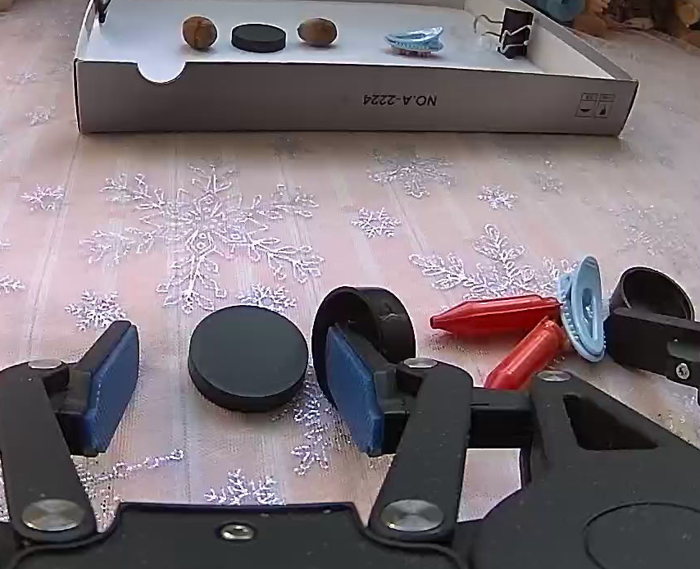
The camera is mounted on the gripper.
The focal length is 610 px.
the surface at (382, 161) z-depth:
0.269 meters
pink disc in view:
0
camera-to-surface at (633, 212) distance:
0.272 meters
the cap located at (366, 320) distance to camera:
0.144 meters
